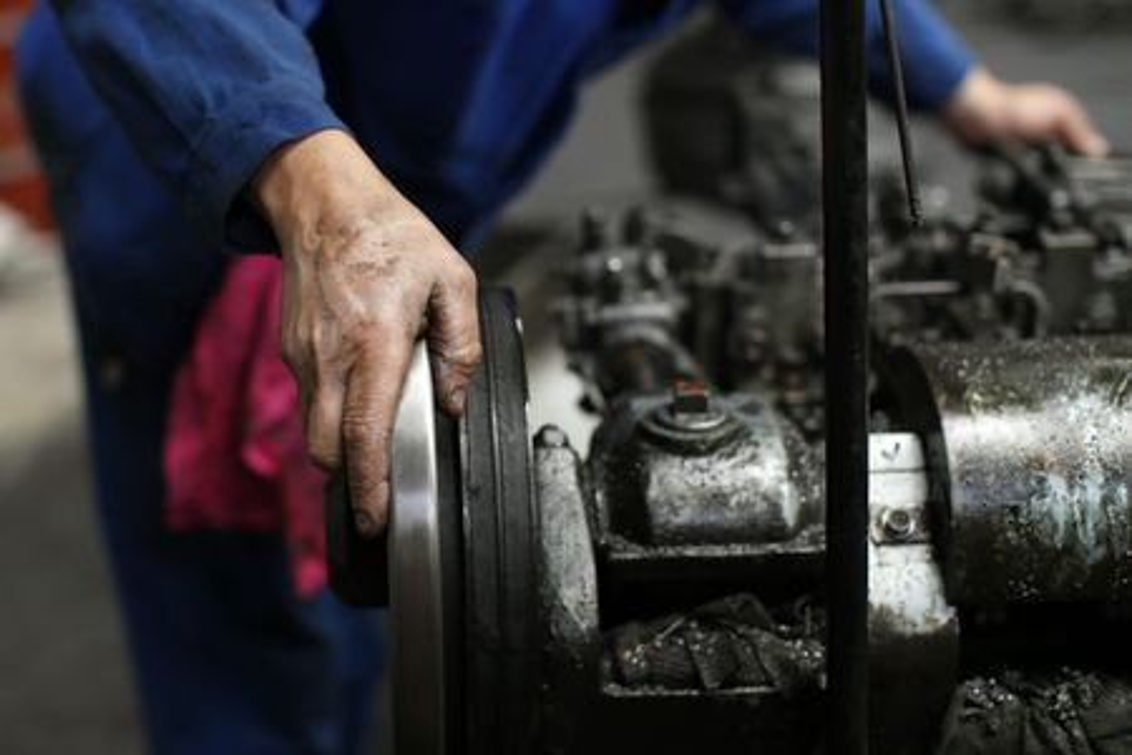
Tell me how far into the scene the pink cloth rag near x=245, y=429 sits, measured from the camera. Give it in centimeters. 138.8
